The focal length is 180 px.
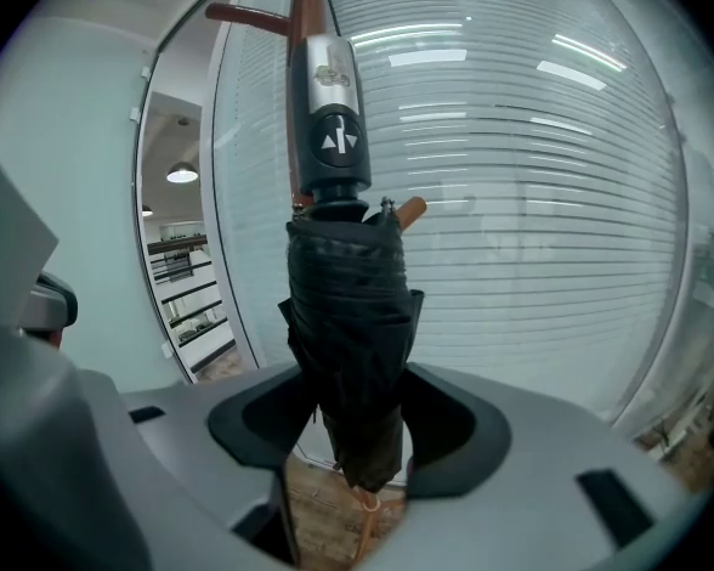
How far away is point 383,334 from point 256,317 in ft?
1.270

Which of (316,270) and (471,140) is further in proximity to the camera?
(471,140)

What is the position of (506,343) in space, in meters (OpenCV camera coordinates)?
(0.237, 0.094, 0.239)

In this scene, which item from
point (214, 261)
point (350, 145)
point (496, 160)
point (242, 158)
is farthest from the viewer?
point (214, 261)

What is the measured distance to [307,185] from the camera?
0.078 meters

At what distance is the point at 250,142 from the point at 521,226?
1.492ft

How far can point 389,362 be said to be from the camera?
8.3 centimetres

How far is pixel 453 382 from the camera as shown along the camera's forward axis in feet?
0.236

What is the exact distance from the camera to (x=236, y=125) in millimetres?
249

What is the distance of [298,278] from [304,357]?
4.0cm

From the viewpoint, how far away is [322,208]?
7.9 cm

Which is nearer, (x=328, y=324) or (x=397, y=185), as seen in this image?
(x=328, y=324)

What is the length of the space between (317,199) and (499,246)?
237 millimetres

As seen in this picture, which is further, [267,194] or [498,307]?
[267,194]

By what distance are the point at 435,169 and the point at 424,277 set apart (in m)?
0.143

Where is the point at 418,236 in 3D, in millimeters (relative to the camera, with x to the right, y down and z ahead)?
(81, -65, 231)

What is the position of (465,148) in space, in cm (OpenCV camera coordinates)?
(13.6, -16.8, 17.5)

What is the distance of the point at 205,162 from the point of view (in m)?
0.281

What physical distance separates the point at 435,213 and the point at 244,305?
0.415 m

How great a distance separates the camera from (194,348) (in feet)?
4.002

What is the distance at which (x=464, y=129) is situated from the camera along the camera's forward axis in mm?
165

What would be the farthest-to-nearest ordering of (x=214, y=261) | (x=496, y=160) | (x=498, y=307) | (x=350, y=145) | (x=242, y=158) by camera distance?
(x=214, y=261) > (x=242, y=158) > (x=498, y=307) > (x=496, y=160) > (x=350, y=145)

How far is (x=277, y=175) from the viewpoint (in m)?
0.261
